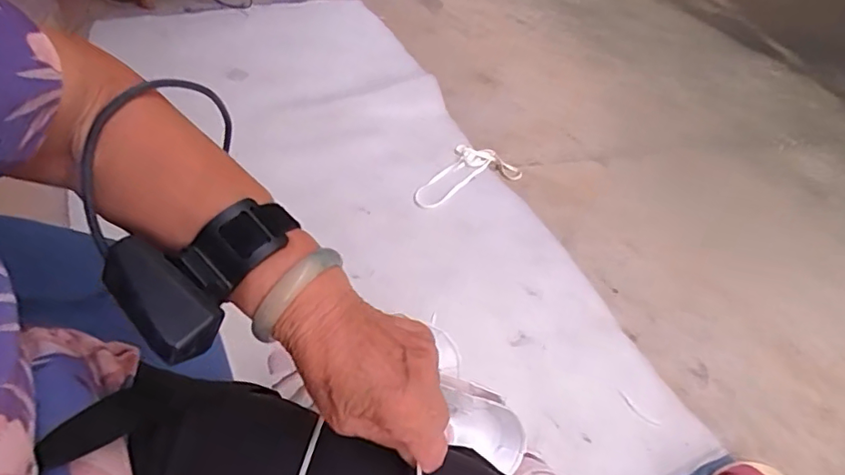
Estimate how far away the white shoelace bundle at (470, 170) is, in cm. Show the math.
Edge pixels: (414, 202), (516, 167)
Actual size: about 22.3 cm
Apparent size = sqrt((516 - 414)^2 + (202 - 167)^2) = 108 px
Focal length: about 540 px
Distance = focal length * actual size / apparent size = 540 * 22.3 / 108 = 111.5 cm
